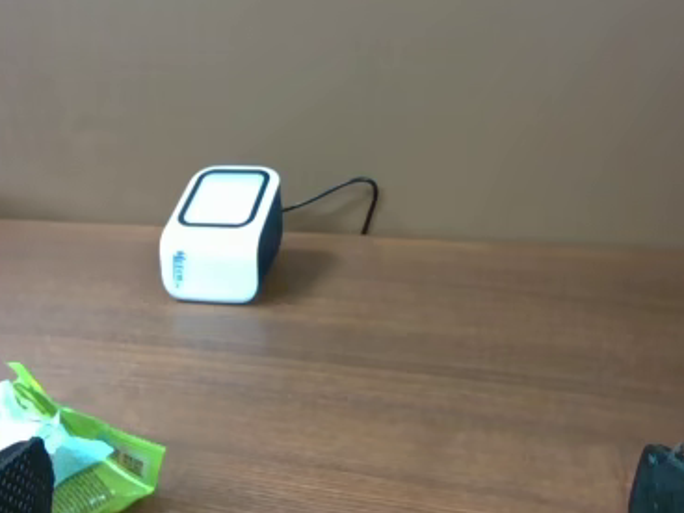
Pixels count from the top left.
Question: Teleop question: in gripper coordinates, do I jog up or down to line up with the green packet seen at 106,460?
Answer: Down.

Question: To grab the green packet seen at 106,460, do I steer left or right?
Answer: Left.

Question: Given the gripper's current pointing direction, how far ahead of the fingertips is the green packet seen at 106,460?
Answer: 15.4 centimeters.

